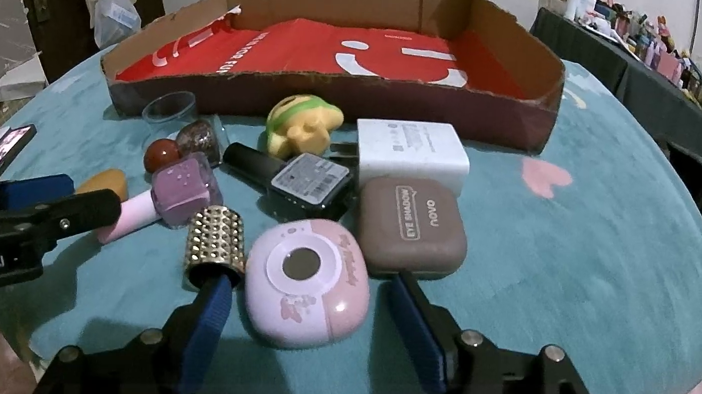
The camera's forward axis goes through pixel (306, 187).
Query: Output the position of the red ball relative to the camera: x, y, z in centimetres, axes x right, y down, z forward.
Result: (-8.8, -2.7, 16.8)
